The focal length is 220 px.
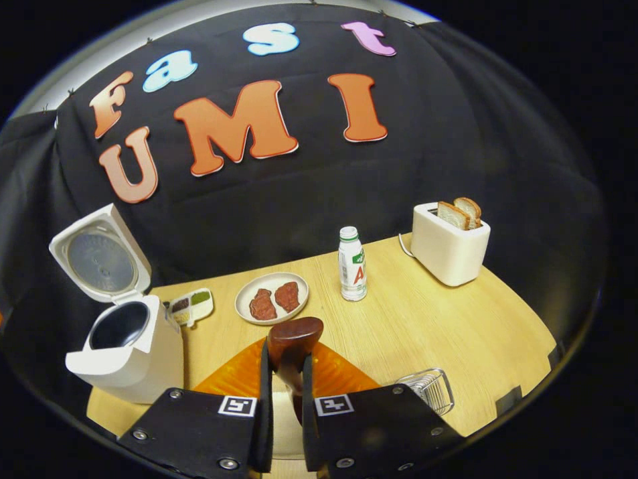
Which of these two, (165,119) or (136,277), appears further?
(165,119)

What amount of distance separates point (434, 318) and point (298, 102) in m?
0.74

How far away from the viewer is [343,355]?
347 mm

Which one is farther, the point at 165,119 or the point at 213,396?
the point at 165,119

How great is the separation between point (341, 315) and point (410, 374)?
224mm

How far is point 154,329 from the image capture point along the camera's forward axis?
27.3cm

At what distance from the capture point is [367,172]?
67.4cm

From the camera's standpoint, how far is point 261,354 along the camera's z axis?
0.355 feet

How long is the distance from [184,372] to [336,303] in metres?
0.41

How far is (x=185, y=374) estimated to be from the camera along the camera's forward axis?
0.31 meters

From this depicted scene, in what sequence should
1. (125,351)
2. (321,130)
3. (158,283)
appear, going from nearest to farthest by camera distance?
1. (125,351)
2. (321,130)
3. (158,283)

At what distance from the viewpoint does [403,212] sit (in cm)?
76.1

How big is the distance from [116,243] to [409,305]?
649mm

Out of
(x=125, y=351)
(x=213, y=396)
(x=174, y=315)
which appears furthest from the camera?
(x=174, y=315)

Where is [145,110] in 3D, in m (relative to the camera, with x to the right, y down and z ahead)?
(-0.559, -0.522, 0.414)

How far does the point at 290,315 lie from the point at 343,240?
22.1 centimetres

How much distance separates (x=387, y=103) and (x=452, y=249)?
0.57 metres

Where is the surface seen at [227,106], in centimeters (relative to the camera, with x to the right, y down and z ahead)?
(-25.9, -47.0, 49.5)

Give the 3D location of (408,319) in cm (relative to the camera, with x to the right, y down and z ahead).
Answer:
(19.4, 18.7, 39.5)

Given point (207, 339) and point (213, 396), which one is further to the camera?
point (207, 339)

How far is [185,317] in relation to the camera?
18.83 inches

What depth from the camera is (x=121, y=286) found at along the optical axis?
1.099 ft

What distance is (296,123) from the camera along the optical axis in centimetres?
56.7
